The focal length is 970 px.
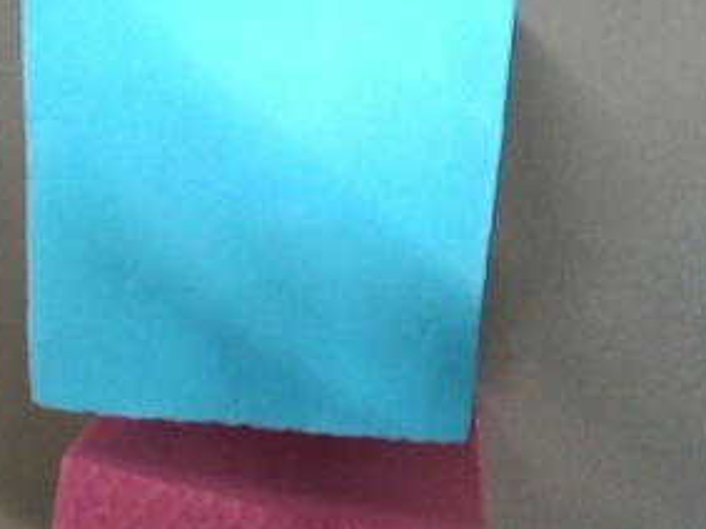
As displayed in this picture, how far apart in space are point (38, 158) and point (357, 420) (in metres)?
0.053

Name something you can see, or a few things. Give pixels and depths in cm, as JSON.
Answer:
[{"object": "light blue foam cube", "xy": [253, 183], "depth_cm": 11.9}]

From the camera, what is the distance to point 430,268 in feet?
0.398

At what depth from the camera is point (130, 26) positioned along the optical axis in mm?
115

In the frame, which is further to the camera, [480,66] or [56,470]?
[56,470]

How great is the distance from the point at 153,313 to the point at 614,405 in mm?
100

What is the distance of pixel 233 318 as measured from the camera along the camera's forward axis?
4.89 inches

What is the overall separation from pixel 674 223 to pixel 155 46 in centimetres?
10.4

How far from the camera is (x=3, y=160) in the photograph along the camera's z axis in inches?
7.14

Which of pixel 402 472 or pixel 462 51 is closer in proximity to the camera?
pixel 462 51

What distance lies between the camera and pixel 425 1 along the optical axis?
11.3cm

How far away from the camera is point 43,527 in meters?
0.201

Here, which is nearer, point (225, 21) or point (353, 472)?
point (225, 21)

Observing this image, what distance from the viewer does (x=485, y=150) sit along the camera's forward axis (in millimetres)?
117

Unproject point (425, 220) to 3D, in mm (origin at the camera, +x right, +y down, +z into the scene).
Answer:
(9, -5, 120)

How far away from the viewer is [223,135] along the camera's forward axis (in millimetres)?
118

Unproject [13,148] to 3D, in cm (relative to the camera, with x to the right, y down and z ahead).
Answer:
(-6.4, -2.2, 18.0)

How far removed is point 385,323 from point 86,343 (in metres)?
0.039
